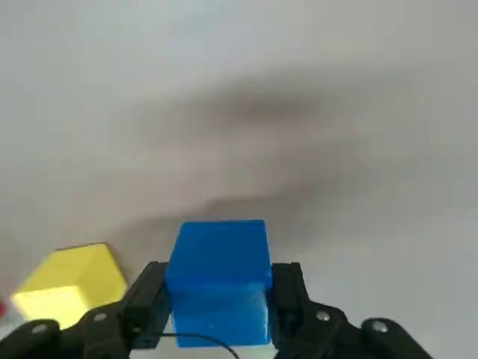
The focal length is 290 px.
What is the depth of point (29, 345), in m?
0.084
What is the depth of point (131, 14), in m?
0.168
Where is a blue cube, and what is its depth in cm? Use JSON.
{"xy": [219, 288], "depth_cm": 11.9}
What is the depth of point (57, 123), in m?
0.196
